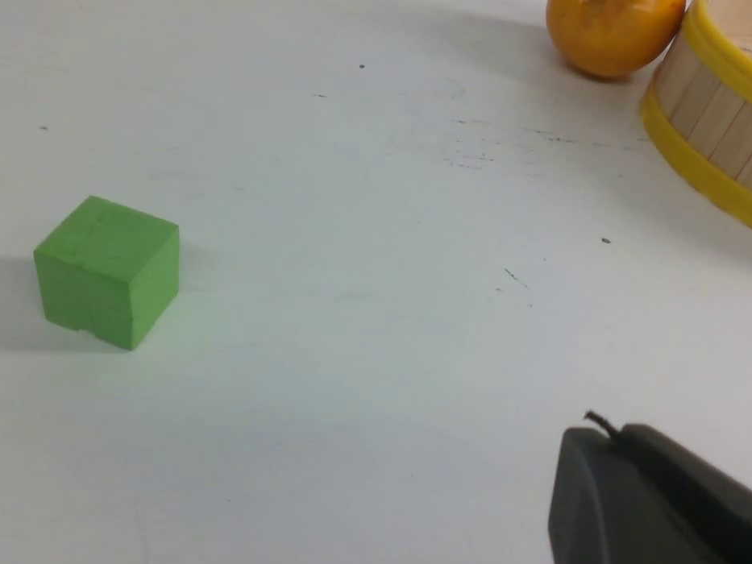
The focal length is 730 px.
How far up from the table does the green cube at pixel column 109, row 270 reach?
36 mm.
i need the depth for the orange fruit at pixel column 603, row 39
440 mm.
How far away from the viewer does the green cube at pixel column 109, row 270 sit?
241 mm.
